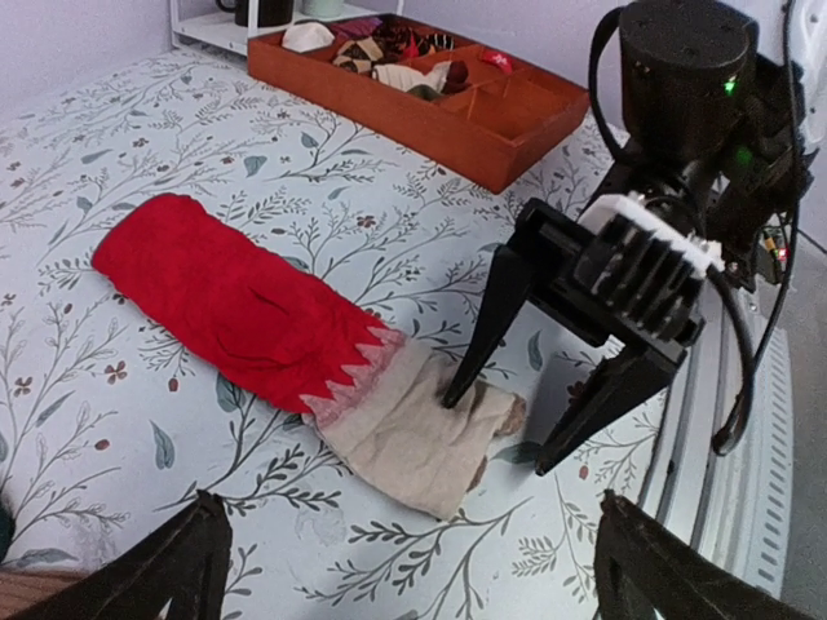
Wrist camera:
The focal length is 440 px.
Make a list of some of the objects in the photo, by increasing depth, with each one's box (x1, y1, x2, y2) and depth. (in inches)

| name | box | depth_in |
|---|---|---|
| white rack | [640, 291, 793, 598] | 7.8 |
| rolled sock | [92, 195, 525, 519] | 8.0 |
| brown divided box | [248, 34, 589, 194] | 13.1 |
| rolled sock | [407, 84, 443, 102] | 14.5 |
| rolled sock | [372, 62, 451, 93] | 14.7 |
| rolled sock | [442, 61, 469, 94] | 14.9 |
| rolled sock | [333, 37, 384, 74] | 16.1 |
| rolled sock | [282, 22, 335, 53] | 16.8 |
| rolled sock | [372, 19, 415, 62] | 17.1 |
| rolled sock | [330, 17, 382, 39] | 18.8 |
| white rack | [169, 0, 404, 57] | 18.8 |
| rolled sock | [481, 49, 513, 75] | 19.7 |
| rolled sock | [426, 34, 455, 50] | 20.8 |

